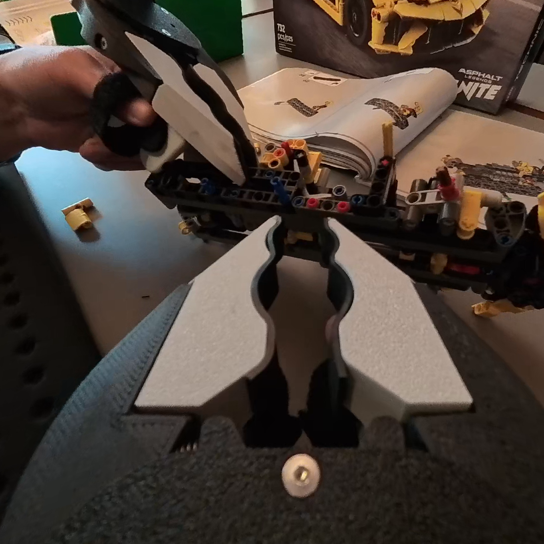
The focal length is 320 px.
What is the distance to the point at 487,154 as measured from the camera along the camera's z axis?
0.978ft

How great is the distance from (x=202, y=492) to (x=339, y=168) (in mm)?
309

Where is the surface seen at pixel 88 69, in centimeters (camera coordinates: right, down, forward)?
(-10.8, -12.4, 20.2)

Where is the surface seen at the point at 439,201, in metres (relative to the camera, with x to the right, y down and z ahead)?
(0.074, -0.031, 0.131)

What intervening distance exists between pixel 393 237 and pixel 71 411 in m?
0.13

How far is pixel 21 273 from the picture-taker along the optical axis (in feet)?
0.80

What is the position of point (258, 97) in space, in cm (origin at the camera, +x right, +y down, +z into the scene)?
(-1.4, -24.3, 43.5)

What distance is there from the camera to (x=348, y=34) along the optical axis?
1.398ft

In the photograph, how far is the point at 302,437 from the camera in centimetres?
17.1

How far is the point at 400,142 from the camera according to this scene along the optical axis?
0.973ft

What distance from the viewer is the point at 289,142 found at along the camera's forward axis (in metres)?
0.19

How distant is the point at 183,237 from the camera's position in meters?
0.28

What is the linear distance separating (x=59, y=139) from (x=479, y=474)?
0.30 metres

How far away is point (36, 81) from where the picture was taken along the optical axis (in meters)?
0.22

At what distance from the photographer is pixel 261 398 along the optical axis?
0.08 m

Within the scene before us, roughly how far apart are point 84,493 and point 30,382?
0.17 metres

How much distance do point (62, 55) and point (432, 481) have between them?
0.27m
